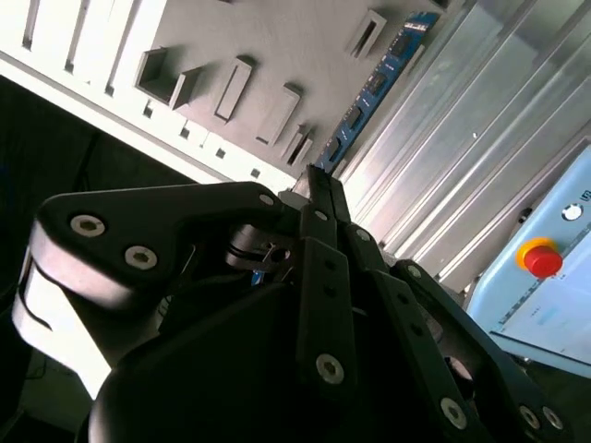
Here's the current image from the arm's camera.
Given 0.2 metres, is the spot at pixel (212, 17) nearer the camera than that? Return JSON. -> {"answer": false}
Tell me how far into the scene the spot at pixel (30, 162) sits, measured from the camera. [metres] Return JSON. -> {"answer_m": 1.281}
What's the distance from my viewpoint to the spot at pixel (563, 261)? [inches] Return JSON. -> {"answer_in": 13.9}
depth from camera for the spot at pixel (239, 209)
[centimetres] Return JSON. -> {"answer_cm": 10.4}
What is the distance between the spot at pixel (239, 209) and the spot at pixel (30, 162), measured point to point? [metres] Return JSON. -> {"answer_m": 1.506}
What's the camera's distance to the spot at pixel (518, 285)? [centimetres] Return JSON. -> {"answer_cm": 36.6}
